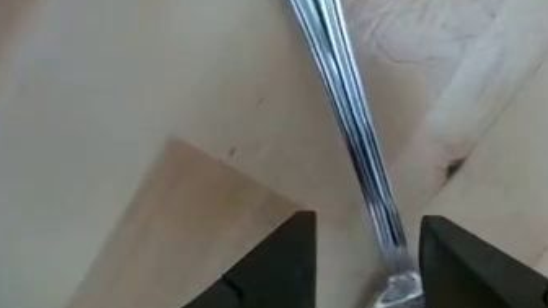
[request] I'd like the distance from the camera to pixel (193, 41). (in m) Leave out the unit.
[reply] 0.104
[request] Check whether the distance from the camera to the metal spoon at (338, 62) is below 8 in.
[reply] Yes.
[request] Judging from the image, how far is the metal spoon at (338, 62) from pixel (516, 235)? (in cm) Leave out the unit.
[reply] 5.9
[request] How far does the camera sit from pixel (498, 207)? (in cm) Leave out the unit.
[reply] 11.7
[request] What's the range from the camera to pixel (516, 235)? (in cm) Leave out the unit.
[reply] 11.9
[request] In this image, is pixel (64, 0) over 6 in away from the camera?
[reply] No.
